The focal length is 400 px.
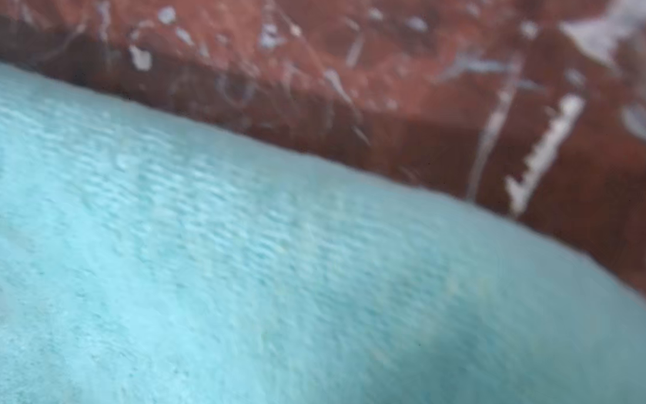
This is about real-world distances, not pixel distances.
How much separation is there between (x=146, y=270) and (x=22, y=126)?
44 mm

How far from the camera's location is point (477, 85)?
7.0cm

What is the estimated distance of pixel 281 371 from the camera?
8.1 centimetres

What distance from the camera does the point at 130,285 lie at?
0.10 meters

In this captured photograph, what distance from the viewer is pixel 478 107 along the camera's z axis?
7.0 centimetres

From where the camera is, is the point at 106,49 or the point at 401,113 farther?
the point at 106,49

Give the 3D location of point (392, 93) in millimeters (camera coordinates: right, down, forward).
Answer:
(14, -19, 78)

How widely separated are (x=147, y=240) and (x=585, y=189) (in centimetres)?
8.8

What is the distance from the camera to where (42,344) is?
12.7cm

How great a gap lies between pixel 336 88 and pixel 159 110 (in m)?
0.05

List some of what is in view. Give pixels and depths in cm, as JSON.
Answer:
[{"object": "cloth", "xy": [247, 293], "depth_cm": 8.2}]

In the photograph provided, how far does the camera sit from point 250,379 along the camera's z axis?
0.09 meters

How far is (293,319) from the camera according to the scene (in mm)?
77

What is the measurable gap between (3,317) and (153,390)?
63 millimetres

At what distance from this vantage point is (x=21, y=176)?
10.7 centimetres

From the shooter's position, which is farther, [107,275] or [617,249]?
[107,275]

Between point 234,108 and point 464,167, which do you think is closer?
point 464,167

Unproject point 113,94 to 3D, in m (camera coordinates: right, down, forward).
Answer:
(-0.053, -0.025, 0.113)
